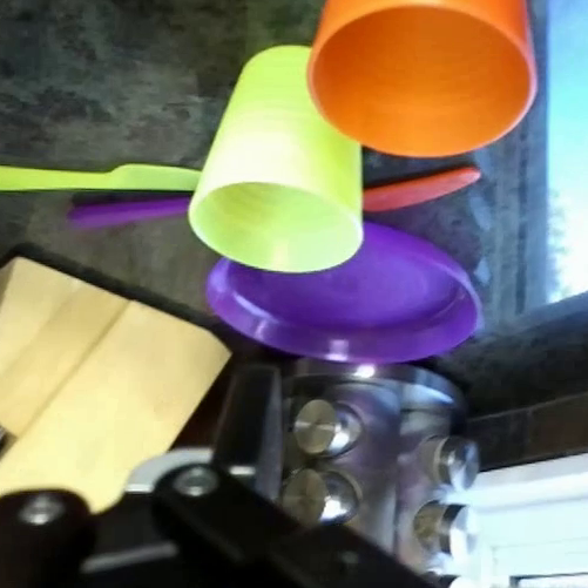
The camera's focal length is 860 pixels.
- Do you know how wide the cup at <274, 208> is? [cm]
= 6.8
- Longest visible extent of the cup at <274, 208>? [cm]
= 10.3
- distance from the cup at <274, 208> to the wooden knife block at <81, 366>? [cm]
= 27.3
